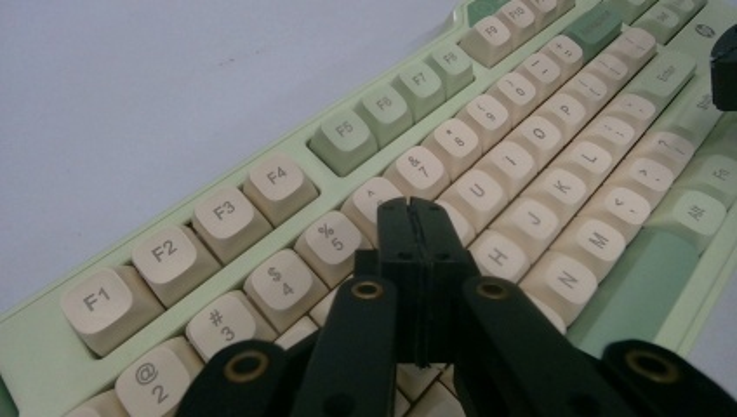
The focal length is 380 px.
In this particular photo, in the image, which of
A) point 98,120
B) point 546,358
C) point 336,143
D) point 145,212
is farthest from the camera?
point 98,120

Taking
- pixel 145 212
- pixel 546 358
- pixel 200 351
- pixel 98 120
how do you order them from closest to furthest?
1. pixel 546 358
2. pixel 200 351
3. pixel 145 212
4. pixel 98 120

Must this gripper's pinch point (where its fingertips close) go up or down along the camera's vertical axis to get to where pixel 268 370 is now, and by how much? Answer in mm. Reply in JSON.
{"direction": "down", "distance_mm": 17}

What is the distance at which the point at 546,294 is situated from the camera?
0.360 ft

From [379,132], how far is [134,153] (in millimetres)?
115

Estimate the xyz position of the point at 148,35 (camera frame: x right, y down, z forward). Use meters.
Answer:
(-0.126, -0.099, 0.214)

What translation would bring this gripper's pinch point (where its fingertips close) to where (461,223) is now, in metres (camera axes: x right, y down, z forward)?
(0.020, -0.003, 0.006)

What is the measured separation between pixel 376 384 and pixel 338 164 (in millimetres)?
89

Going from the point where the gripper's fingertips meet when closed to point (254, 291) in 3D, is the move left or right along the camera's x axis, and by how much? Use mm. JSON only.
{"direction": "left", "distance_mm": 41}

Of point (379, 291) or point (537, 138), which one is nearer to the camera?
point (379, 291)

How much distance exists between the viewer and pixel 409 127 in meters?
0.142

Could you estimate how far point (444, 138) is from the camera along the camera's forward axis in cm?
13.3

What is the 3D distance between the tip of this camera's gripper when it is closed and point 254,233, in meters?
0.044

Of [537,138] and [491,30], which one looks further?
[491,30]

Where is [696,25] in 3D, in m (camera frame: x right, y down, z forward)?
(0.166, -0.094, 0.191)

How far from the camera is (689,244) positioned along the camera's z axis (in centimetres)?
12.2

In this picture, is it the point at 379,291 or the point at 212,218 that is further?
the point at 212,218

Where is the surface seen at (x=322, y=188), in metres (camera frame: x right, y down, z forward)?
(-0.016, -0.007, 0.128)

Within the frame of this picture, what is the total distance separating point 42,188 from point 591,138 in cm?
22.4

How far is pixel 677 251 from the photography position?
0.394ft

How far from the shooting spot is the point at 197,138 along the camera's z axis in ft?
0.574

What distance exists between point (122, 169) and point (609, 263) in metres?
0.192

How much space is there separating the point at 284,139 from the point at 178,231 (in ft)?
0.163

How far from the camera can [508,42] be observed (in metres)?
0.163

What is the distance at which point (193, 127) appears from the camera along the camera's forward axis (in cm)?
17.8

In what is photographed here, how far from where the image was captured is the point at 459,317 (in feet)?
0.234
